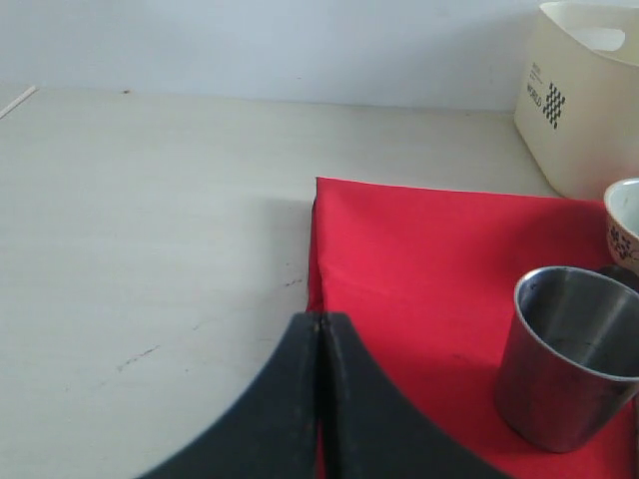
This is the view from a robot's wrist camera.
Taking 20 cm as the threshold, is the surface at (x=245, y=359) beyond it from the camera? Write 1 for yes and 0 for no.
1
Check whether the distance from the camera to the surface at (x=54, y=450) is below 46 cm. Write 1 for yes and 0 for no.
1
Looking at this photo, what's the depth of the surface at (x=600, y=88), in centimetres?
45.3 cm
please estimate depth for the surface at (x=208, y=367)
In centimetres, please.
31.4 cm
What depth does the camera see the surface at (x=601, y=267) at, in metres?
0.387 m
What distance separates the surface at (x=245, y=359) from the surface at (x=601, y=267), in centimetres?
28.1 cm
